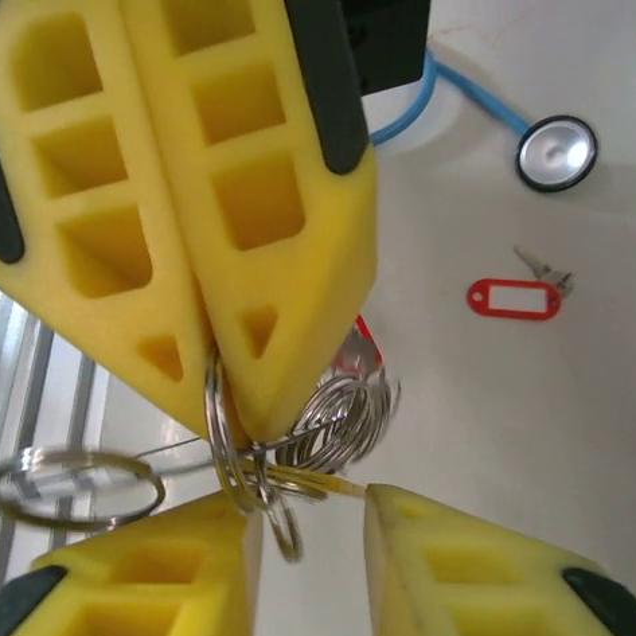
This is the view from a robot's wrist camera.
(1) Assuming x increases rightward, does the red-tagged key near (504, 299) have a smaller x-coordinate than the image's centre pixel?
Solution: no
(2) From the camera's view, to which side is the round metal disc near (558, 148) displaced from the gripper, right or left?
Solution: right
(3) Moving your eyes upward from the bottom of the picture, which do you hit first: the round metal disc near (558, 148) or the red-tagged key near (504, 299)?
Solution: the red-tagged key
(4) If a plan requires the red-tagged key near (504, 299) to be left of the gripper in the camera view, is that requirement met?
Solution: no
